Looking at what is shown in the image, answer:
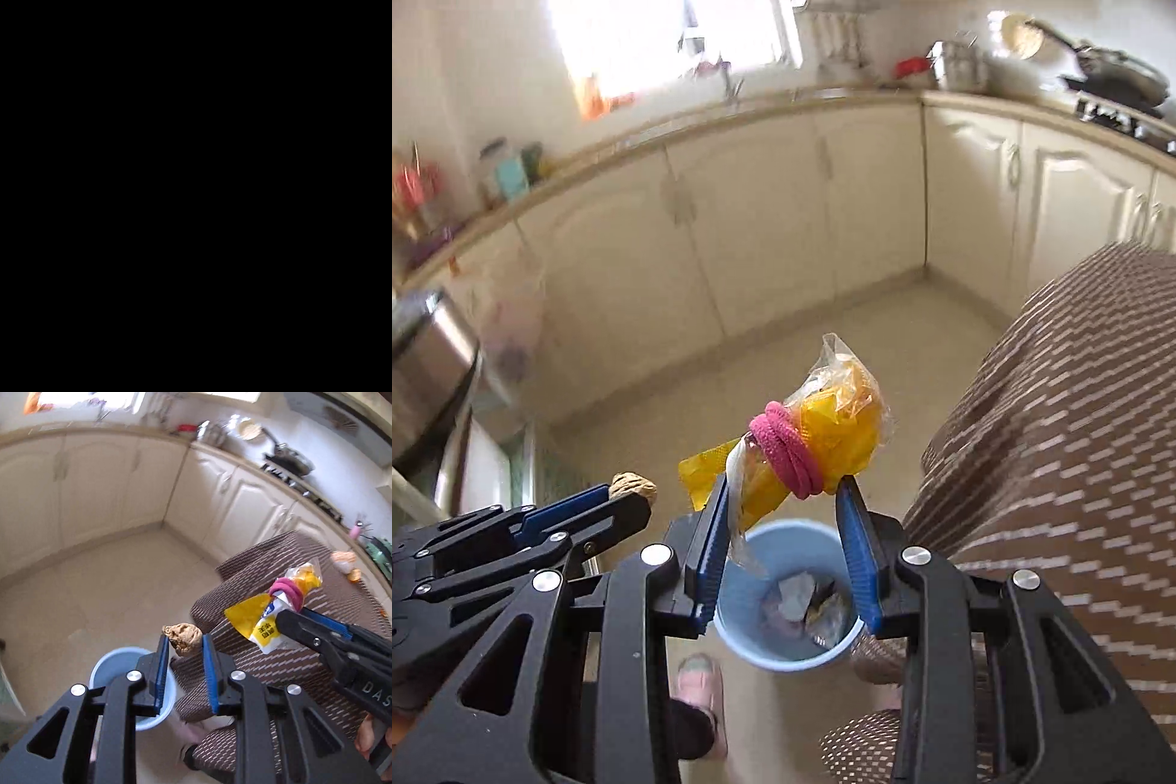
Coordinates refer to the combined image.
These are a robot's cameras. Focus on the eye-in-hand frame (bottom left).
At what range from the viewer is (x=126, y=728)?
0.05m

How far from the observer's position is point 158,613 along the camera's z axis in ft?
3.07

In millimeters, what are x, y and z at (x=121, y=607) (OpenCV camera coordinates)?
(-370, 99, 872)

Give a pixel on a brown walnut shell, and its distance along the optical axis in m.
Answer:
[184,638], 0.122 m

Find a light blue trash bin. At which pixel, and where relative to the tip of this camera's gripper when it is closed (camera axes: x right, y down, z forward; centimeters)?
(104,668), offset (-25.6, 19.6, 33.2)

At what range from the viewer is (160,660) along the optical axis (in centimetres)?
8.7

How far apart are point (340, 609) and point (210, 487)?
114.5 cm

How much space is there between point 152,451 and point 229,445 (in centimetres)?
89.4

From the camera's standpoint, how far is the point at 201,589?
46.49 inches

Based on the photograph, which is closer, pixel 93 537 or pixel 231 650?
pixel 231 650

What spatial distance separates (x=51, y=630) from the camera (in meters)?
0.64

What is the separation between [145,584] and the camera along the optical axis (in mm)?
1033

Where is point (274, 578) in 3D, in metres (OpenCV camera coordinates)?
(0.130, -0.017, 0.289)

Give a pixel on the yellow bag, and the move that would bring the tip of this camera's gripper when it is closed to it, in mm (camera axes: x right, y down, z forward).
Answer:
[252,617], offset (52, -17, 7)

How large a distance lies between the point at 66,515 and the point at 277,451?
132.8 cm

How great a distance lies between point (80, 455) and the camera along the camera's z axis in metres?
0.57

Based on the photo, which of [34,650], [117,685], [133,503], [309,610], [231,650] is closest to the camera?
[117,685]

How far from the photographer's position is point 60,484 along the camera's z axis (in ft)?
1.94

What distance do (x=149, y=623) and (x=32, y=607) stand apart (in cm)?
62.2

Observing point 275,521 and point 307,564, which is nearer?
point 307,564
